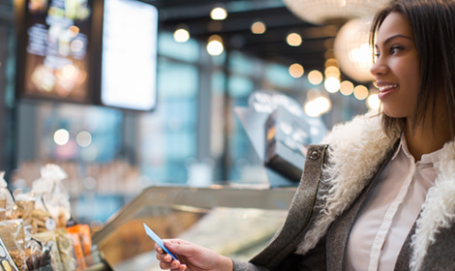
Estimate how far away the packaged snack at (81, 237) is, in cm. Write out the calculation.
Opposite edges: (68, 226), (88, 254)
True span ≈ 12.4 cm
Span in pixels = √((88 - 68)² + (254 - 226)²) = 34 px
Focal length ≈ 500 px
Depth = focal length · true span / span in pixels = 500 · 12.4 / 34 = 182.4 cm
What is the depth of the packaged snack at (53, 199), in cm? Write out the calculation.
Opposite edges: (50, 163), (57, 226)
True span ≈ 22.1 cm
Span in pixels = √((57 - 50)² + (226 - 163)²) = 63 px
Depth = focal length · true span / span in pixels = 500 · 22.1 / 63 = 175.4 cm
